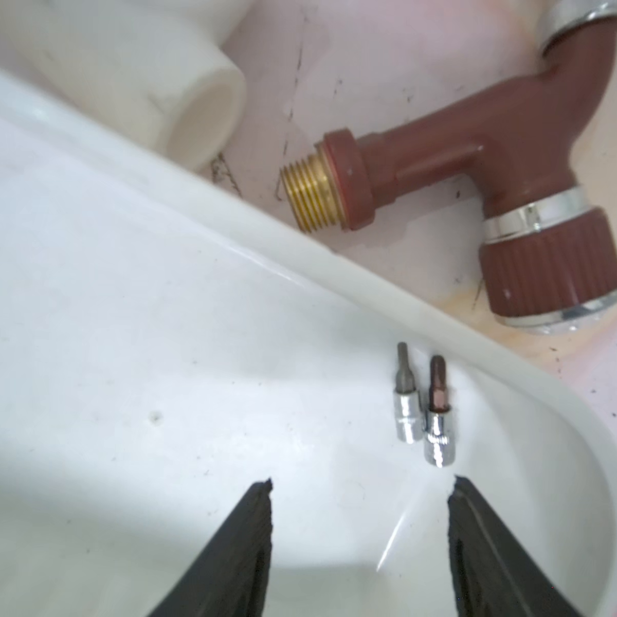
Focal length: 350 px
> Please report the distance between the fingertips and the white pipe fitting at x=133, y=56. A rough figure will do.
The white pipe fitting at x=133, y=56 is 0.11 m away.
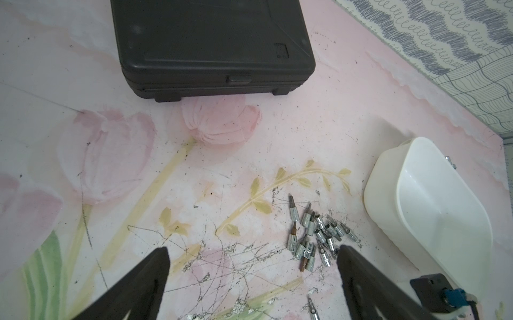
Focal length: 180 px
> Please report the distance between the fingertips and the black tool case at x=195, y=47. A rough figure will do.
The black tool case at x=195, y=47 is 0.19 m away.
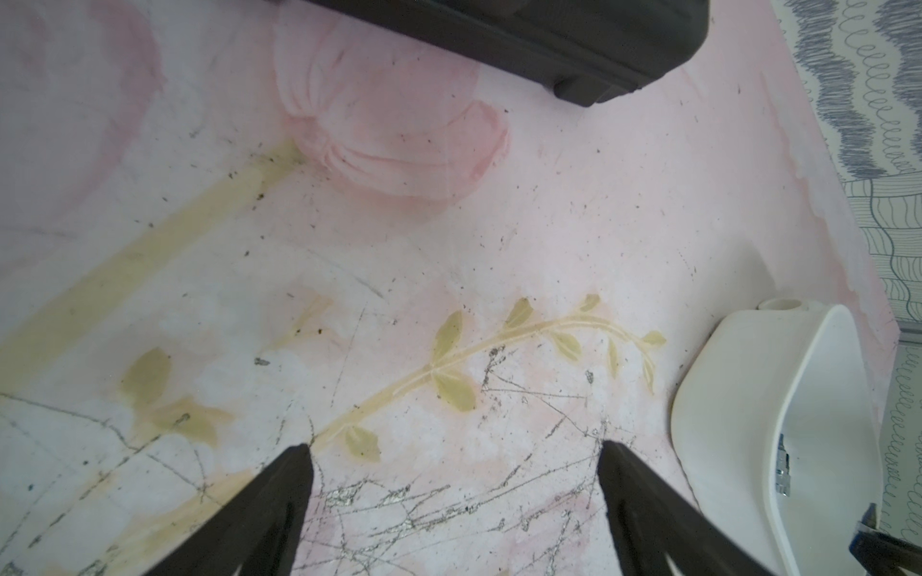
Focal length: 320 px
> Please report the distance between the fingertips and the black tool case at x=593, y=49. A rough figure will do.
The black tool case at x=593, y=49 is 0.17 m away.
